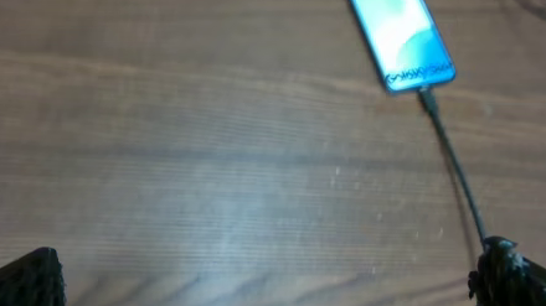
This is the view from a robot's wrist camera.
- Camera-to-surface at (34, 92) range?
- approx. 0.287 m
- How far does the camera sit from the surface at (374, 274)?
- approx. 0.312 m
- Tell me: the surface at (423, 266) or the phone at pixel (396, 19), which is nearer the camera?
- the surface at (423, 266)
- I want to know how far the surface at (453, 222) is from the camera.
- approx. 0.341 m
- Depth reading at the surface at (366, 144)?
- approx. 0.342 m
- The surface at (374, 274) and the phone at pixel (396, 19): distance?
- approx. 0.234 m
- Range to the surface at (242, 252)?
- approx. 0.293 m
